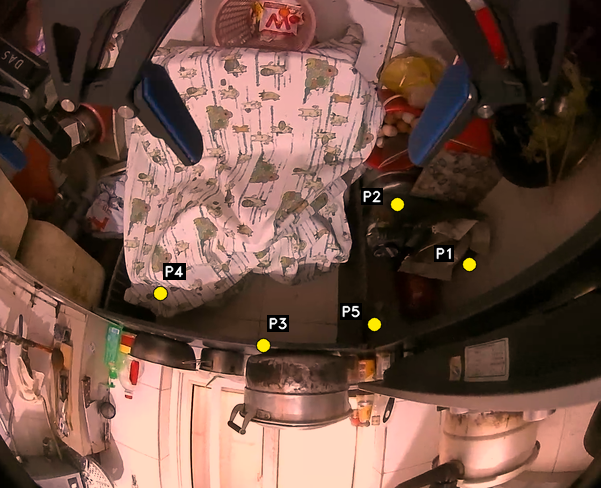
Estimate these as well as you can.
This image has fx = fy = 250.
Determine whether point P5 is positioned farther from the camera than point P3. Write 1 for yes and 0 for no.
1
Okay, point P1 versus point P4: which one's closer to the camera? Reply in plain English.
Looking at point P1 and point P4, the camera sits closer to point P4.
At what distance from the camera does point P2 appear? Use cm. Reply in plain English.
In camera coordinates, point P2 has a depth of 68.2 centimetres.
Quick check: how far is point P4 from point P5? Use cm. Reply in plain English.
The Euclidean distance from point P4 to point P5 measures 62.6 centimetres.
